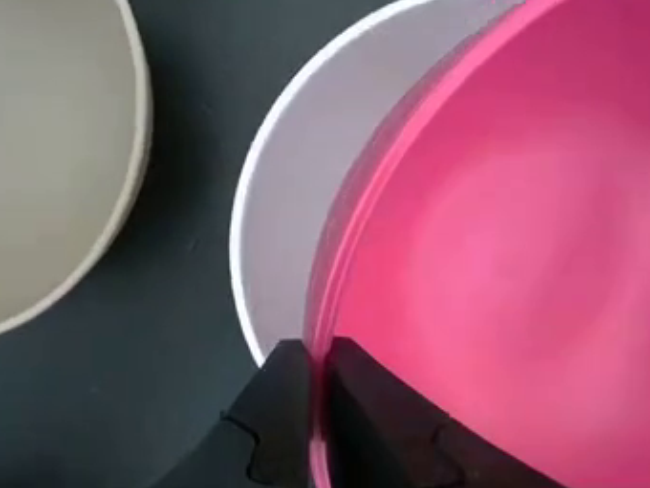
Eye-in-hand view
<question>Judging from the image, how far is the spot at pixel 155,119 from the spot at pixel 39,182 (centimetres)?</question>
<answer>5.3</answer>
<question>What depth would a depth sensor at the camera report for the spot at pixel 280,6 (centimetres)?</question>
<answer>24.3</answer>
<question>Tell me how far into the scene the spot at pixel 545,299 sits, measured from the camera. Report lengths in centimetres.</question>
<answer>15.3</answer>
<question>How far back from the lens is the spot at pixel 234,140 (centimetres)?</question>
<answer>24.7</answer>
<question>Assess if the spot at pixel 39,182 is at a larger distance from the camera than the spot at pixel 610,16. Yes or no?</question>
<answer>yes</answer>
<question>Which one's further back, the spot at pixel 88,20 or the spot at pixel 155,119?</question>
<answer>spot at pixel 155,119</answer>
